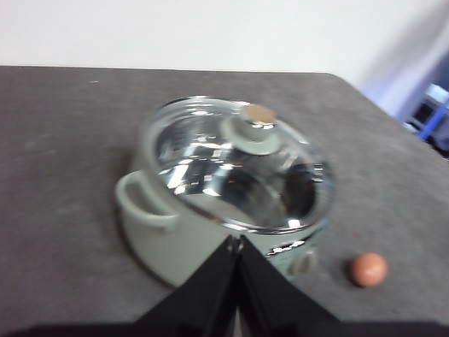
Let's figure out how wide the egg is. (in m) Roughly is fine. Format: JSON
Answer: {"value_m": 0.05}
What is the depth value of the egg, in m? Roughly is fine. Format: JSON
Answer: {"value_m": 0.53}
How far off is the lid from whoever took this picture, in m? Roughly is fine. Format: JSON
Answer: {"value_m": 0.55}
